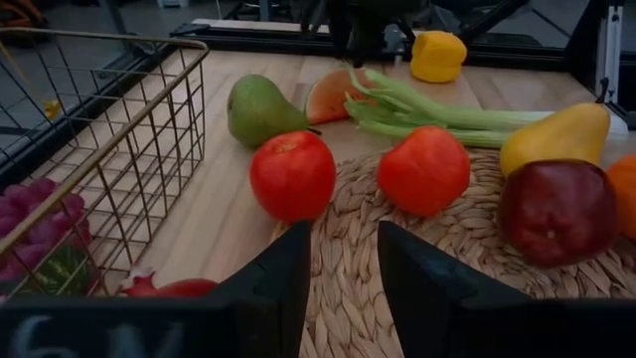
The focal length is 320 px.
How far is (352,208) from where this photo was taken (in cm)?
29.8

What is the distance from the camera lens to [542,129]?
28.8 cm

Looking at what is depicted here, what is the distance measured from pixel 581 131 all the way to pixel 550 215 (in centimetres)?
11.4

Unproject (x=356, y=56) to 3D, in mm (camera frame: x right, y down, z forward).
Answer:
(47, -166, 423)

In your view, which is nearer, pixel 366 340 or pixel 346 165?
pixel 366 340

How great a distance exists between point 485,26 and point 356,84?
0.329 m

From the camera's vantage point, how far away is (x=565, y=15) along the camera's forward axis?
3535mm

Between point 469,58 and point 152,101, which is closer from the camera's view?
point 152,101

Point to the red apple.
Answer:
(164, 288)

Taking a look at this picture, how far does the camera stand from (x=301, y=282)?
81mm

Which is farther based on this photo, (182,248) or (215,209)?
(215,209)

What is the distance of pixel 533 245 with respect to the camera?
0.714 feet

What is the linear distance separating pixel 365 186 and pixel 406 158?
71 millimetres

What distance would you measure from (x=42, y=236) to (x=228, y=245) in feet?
0.420

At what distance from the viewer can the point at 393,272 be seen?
0.090 meters

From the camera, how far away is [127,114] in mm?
412

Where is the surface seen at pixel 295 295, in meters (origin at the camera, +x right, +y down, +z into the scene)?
(-0.006, 0.026, 0.073)

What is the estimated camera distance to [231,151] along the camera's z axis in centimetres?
37.6
